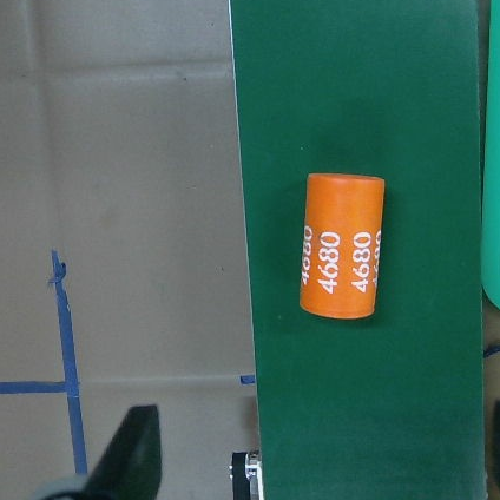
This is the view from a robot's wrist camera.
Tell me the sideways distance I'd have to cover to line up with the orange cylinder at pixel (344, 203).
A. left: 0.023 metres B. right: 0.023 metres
B. right: 0.023 metres
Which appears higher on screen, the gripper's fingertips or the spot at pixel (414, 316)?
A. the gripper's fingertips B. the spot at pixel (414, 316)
B. the spot at pixel (414, 316)
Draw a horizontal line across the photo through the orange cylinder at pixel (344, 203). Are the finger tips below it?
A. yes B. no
A. yes
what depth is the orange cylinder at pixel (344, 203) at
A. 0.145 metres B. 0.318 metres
B. 0.318 metres
